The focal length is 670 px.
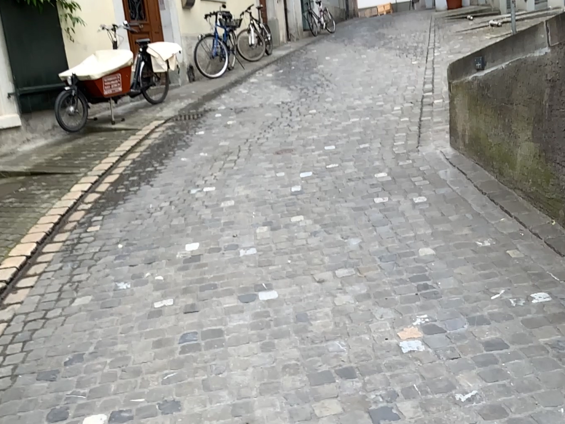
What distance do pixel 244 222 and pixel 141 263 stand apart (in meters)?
0.76

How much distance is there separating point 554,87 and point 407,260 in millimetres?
1176

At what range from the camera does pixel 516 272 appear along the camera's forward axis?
3.22 metres

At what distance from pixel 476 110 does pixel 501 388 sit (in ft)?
8.53

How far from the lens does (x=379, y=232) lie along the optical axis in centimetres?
392

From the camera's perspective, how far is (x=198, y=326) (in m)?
3.17

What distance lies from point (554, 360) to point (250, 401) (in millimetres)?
1134

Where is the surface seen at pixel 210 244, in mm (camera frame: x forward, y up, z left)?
(4114, -202, 447)

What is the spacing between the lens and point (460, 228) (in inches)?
150

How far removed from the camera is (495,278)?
10.5 ft

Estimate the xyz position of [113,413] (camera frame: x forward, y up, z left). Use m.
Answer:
(2.57, -0.79, 0.66)

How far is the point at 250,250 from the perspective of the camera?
3932mm

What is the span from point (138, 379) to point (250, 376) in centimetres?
49

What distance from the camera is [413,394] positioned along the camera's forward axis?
2446mm

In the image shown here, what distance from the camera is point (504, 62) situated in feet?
13.2

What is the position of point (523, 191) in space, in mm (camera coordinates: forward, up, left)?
(3953, 119, -1384)

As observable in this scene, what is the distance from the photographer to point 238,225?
435 cm
